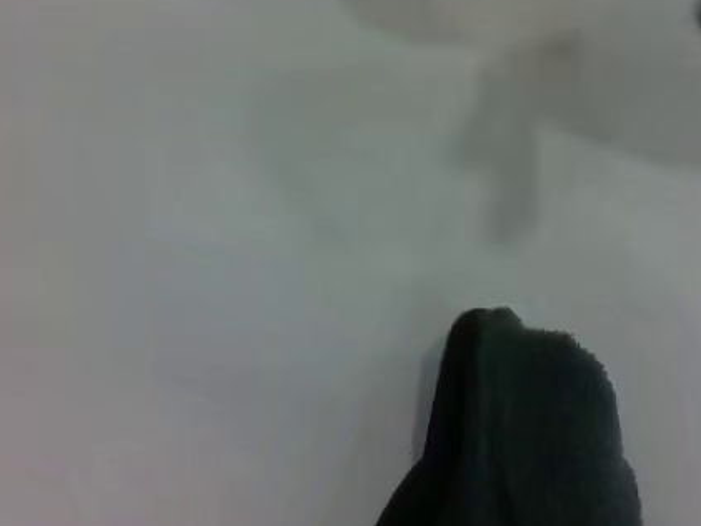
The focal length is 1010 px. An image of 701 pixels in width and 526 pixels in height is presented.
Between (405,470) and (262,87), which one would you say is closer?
(405,470)

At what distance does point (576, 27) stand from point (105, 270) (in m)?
0.159

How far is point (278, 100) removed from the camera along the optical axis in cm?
29.1

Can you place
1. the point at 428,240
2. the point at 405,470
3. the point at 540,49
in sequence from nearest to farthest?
the point at 405,470 < the point at 428,240 < the point at 540,49

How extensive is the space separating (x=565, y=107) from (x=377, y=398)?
0.354ft

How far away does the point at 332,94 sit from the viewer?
0.293 m

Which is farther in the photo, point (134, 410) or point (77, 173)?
point (77, 173)

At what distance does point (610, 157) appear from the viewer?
0.931ft

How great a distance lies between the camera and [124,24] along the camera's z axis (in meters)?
0.305

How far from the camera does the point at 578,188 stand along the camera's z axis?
27.8 cm

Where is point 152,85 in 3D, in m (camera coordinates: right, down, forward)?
(-0.057, -0.052, 0.293)

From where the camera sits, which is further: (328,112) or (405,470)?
(328,112)

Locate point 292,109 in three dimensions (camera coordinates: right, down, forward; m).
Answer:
(-0.017, -0.044, 0.290)

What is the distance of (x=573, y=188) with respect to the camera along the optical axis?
277mm

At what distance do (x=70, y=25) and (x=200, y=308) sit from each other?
10.7cm

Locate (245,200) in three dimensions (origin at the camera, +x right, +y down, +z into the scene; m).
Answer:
(-0.028, -0.017, 0.272)

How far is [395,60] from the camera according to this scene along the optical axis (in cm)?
30.1

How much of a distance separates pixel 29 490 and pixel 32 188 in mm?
83

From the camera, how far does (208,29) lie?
30.5 centimetres

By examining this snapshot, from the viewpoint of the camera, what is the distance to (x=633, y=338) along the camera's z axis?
0.254 m

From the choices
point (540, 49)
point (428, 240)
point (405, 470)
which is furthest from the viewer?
point (540, 49)

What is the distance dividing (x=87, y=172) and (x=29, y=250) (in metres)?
0.028

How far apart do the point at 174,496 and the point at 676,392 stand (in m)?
0.121
